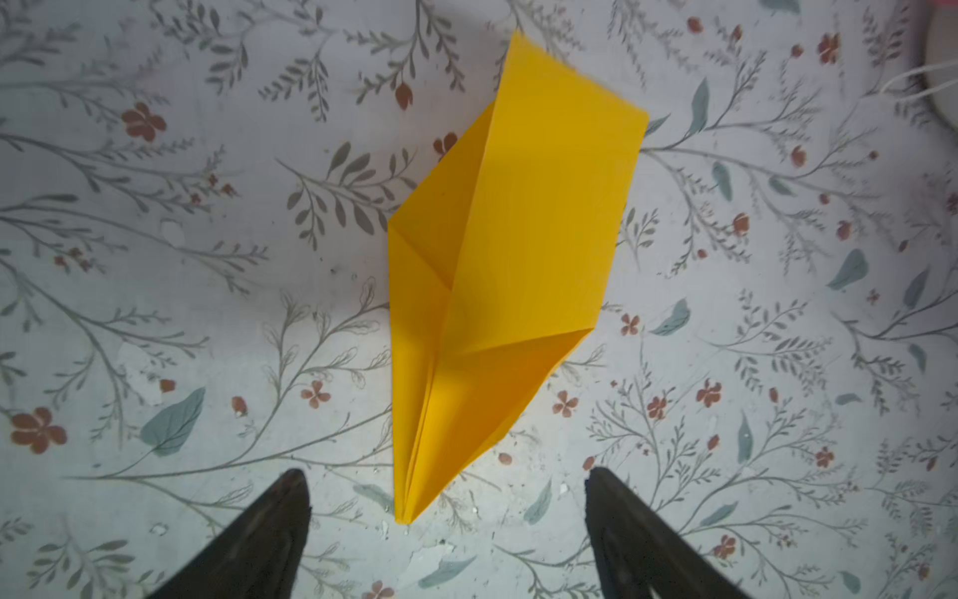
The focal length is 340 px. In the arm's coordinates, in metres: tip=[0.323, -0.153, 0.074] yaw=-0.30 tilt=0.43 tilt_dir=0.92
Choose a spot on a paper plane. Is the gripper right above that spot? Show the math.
Paper plane: at (498, 248)
Going straight down, the gripper lands at: (430, 423)
Offset right in the picture ≈ 0.023 m
Offset up in the picture ≈ 0.065 m
Picture right, in the arm's axes = (cos(yaw), sin(yaw)) = (cos(-0.30), sin(-0.30)) = (0.955, -0.296)
Picture up, in the arm's axes = (-sin(yaw), cos(yaw)) = (0.296, 0.955)
Move = offset right * picture right + offset up * picture up = 0.023 * (0.955, -0.296) + 0.065 * (0.296, 0.955) = (0.041, 0.055) m
New position = tip + move = (0.323, -0.153) + (0.041, 0.055) = (0.364, -0.098) m
Distance to move = sqrt(0.041^2 + 0.055^2) = 0.069 m
Lined up (within 0.02 m)? 0.069 >= 0.02, so no
